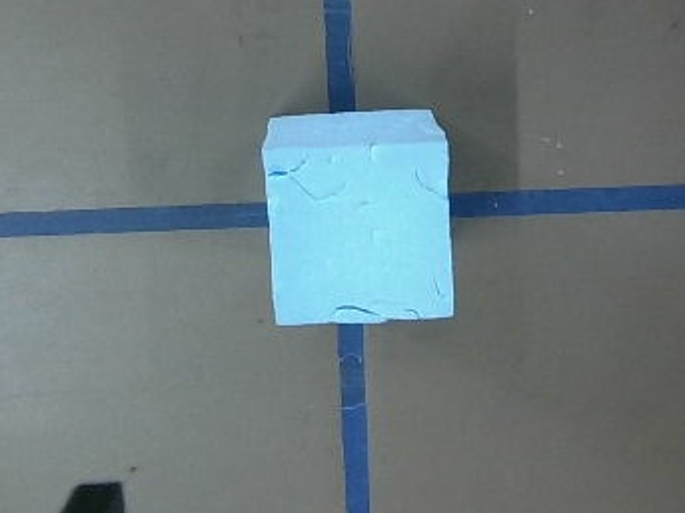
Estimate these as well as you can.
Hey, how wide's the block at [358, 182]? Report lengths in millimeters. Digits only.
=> 57
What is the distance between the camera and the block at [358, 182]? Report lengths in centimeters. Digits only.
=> 29.6
